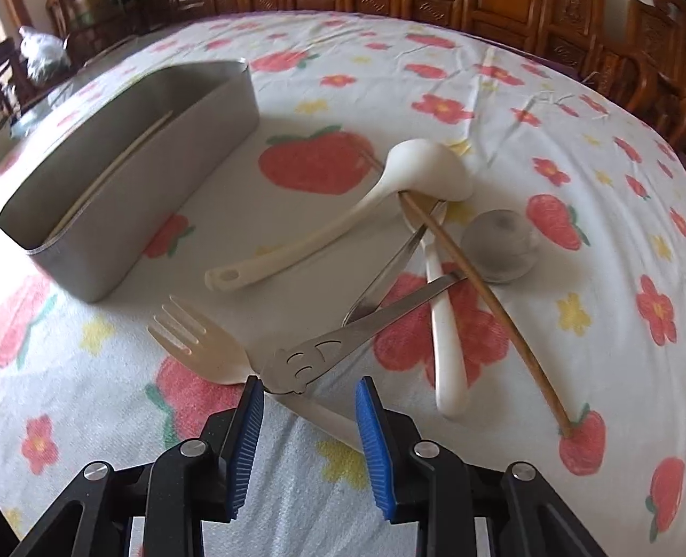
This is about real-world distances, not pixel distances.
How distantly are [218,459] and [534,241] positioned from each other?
175mm

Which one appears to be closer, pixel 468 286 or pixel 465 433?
pixel 465 433

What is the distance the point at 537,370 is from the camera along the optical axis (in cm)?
13.5

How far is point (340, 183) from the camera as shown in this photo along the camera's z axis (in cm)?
20.2

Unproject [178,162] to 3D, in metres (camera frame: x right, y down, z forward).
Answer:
(-0.099, -0.074, 0.176)

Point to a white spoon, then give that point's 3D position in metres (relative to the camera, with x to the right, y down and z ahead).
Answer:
(444, 330), at (0.045, 0.022, 0.140)

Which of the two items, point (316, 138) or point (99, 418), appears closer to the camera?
point (99, 418)

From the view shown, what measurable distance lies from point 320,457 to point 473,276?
0.360 feet

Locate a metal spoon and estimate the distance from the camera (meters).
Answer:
[498, 245], 0.158 meters

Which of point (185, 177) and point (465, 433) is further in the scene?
point (185, 177)

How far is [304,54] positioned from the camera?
0.35m

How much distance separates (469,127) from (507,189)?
0.08 meters

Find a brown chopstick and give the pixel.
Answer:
[511, 327]

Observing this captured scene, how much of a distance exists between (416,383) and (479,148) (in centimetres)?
19.2

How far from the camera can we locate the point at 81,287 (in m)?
0.14

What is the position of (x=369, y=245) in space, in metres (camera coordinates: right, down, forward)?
(0.014, -0.018, 0.175)

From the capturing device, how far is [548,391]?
12.9cm

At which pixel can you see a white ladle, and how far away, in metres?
(428,168), 0.171 metres

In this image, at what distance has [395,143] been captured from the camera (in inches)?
8.97

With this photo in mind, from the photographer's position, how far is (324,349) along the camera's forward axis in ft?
0.44

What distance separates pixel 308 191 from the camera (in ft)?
0.65

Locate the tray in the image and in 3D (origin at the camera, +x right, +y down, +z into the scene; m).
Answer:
(140, 213), at (-0.115, -0.040, 0.161)

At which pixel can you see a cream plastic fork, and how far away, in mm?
(199, 341), 137 mm
